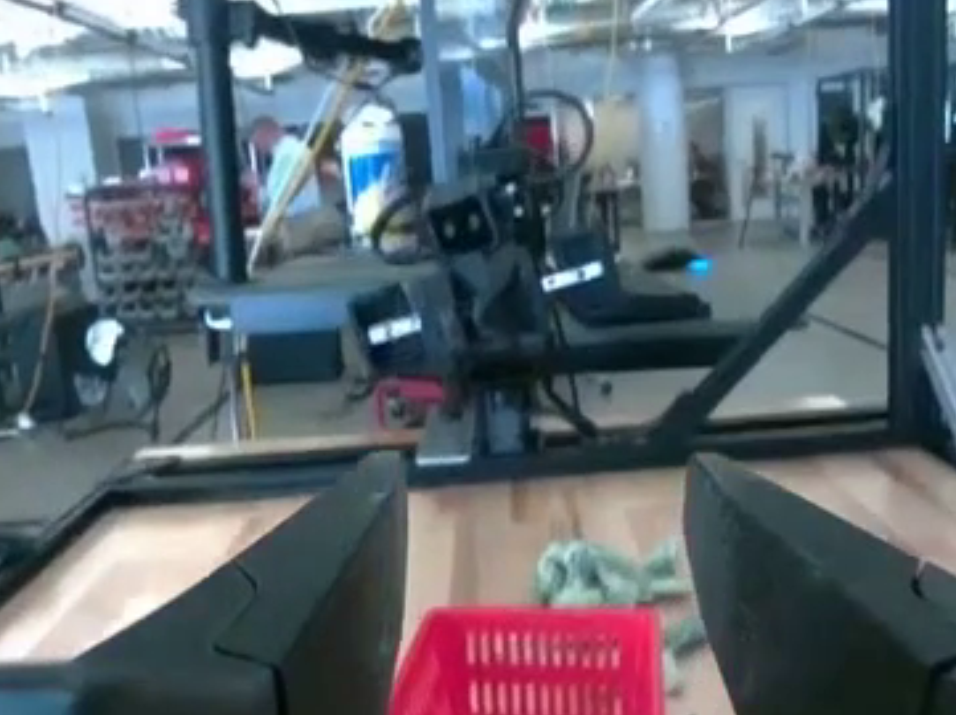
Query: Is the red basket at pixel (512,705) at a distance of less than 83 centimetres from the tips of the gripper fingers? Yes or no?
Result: Yes
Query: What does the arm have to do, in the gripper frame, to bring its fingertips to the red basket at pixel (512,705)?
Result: Right: 0.9 centimetres, down: 25.8 centimetres, forward: 24.1 centimetres
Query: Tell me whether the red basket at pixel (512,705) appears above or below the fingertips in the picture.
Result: Below
